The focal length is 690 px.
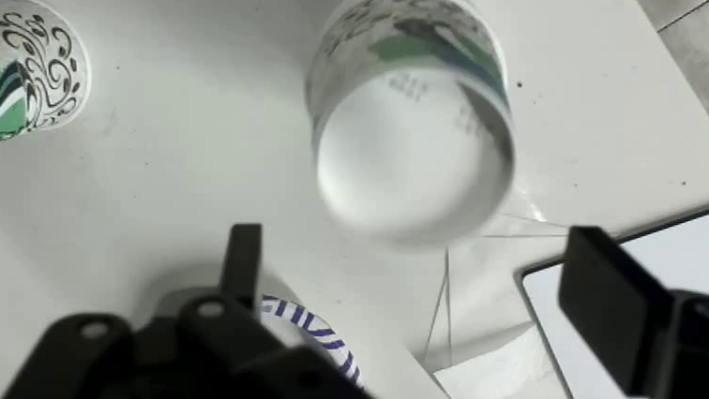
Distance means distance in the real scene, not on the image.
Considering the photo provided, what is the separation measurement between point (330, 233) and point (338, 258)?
18 millimetres

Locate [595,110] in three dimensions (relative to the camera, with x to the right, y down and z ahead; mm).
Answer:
(136, -51, 409)

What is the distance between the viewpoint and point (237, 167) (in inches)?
17.42

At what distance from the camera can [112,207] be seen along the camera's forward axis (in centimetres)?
46.3

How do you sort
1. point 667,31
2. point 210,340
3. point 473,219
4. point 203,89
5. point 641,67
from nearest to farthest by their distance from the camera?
point 210,340, point 473,219, point 641,67, point 203,89, point 667,31

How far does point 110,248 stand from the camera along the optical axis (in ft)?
1.56

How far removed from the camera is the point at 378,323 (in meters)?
0.48

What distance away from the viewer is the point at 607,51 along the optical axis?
0.40 m

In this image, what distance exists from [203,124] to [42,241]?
0.16m

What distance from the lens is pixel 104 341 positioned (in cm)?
10.7

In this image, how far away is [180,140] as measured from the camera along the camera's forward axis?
1.440ft

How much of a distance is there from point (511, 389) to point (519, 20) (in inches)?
9.72

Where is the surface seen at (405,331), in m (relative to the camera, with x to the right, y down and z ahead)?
(0.034, 0.090, 0.476)

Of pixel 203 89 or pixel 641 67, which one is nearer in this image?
pixel 641 67

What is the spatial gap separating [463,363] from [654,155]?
7.05 inches

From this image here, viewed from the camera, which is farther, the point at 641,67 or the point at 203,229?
the point at 203,229

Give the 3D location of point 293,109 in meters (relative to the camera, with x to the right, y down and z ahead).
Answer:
(-0.039, -0.056, 0.424)

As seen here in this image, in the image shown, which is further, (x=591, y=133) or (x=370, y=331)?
(x=370, y=331)

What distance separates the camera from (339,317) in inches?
18.83

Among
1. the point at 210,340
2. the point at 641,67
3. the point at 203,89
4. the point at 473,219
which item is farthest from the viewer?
the point at 203,89

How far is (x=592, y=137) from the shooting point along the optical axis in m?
0.41

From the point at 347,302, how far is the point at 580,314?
316 mm

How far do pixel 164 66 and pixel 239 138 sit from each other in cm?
6.5
